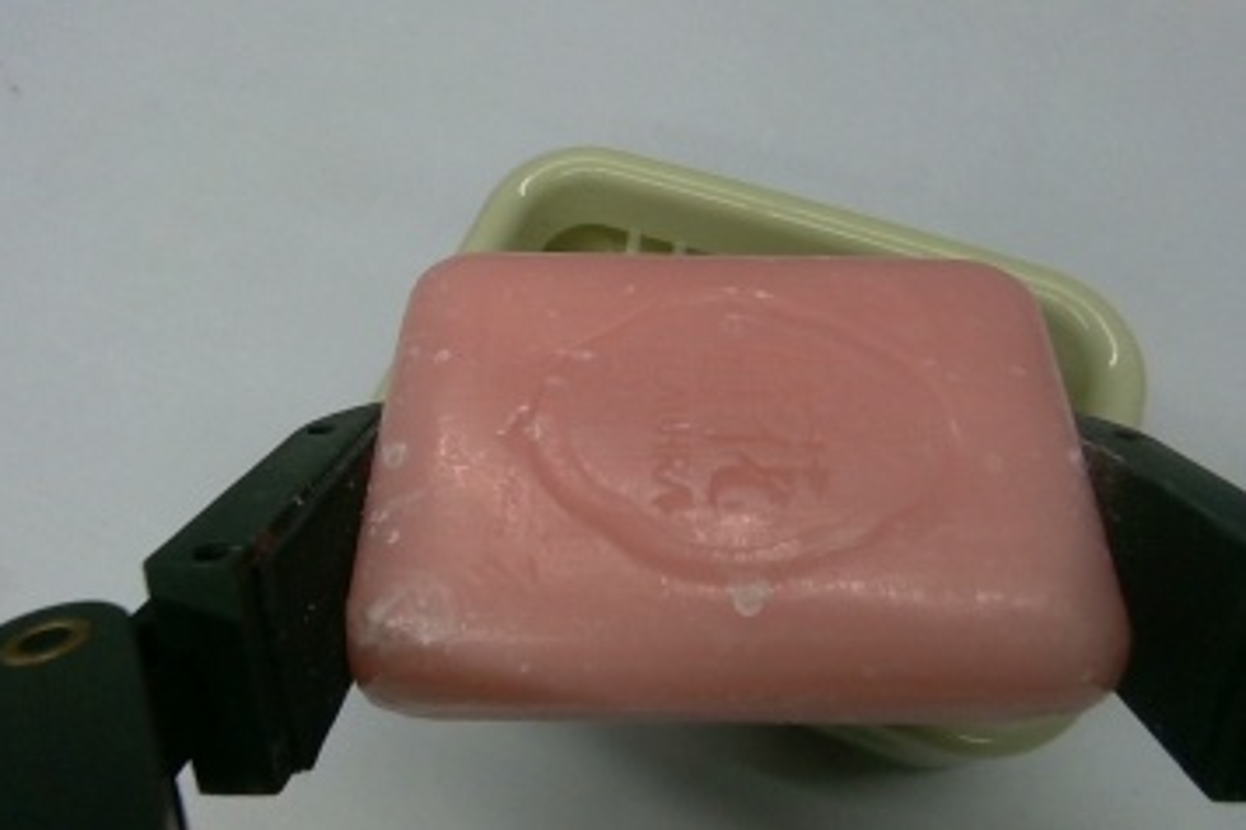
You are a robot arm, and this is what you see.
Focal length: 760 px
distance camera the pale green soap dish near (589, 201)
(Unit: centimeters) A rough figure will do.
approximately 15 cm
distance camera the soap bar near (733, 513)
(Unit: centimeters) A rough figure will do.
approximately 7 cm
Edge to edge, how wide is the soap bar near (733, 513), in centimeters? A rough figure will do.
approximately 5 cm
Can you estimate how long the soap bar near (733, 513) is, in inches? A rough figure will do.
approximately 3 in
